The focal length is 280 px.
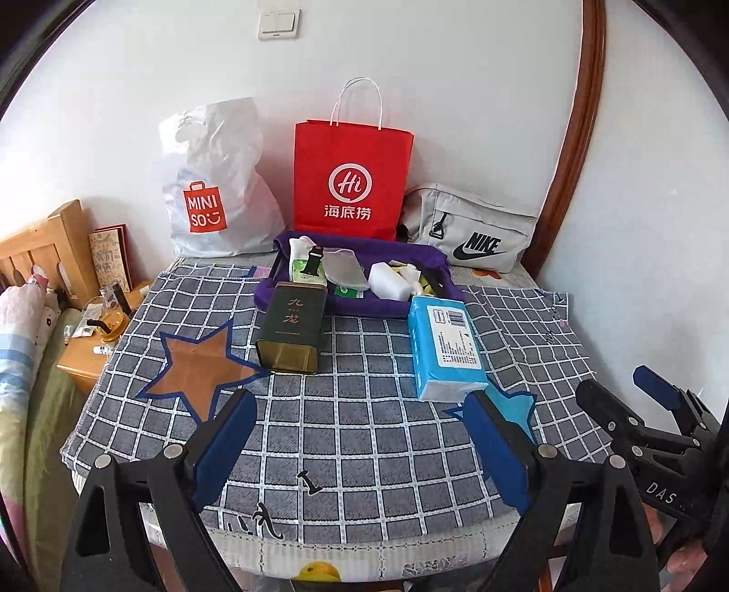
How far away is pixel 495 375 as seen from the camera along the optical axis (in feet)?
1.35

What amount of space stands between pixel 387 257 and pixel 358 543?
0.53 m

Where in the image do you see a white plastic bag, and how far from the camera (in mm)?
(219, 182), 404 mm

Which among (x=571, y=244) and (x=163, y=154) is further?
(x=571, y=244)

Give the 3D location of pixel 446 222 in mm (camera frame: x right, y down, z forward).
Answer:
(193, -211, 586)

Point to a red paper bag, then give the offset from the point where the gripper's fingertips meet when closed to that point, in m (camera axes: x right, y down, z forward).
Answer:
[351, 178], offset (-0.017, -0.309, 0.379)

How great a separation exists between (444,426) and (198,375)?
0.34 meters

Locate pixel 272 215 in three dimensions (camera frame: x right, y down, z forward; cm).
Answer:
(-18.2, -21.0, 53.6)

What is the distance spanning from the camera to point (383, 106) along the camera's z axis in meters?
0.50

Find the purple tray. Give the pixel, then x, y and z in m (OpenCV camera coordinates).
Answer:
(413, 253), at (0.117, -0.140, 0.604)

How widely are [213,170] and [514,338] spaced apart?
628 millimetres

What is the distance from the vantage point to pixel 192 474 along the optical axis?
0.06m

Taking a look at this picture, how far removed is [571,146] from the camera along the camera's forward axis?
51.6 centimetres

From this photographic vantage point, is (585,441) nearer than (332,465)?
No

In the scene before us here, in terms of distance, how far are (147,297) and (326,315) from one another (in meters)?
0.35

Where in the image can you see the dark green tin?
(292, 330)

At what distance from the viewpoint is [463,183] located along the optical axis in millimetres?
645

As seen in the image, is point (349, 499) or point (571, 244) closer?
point (349, 499)

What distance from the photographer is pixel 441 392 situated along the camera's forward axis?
34.7 cm

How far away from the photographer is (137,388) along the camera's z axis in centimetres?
29.3

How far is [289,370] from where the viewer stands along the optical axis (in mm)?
372
